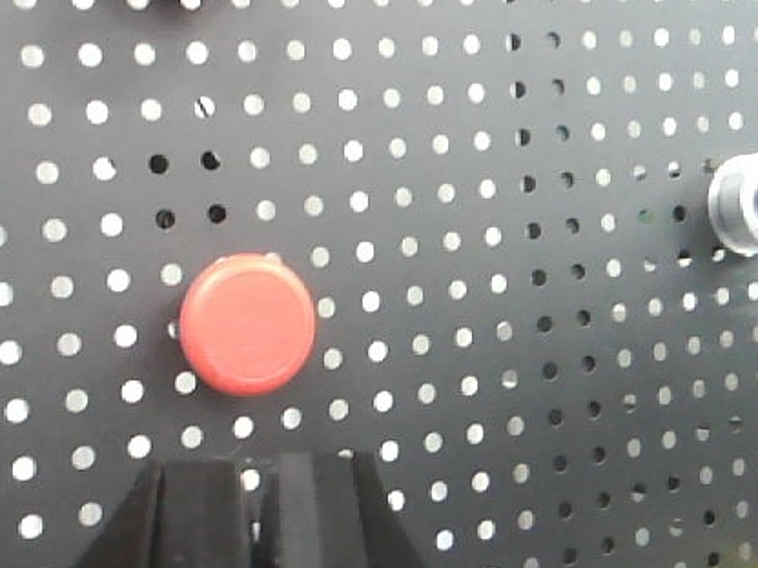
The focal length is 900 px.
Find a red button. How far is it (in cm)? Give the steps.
Pixel: (246, 323)
Opposite edges: (247, 253), (247, 395)
Size in pixels = 395 - 253 = 142 px
Actual size ≈ 3.9 cm
Depth = focal length × actual size / size in pixels = 900 × 3.9 / 142 = 24.7 cm
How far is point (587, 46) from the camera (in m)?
0.310
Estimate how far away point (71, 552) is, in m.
0.248
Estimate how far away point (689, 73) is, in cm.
32.8
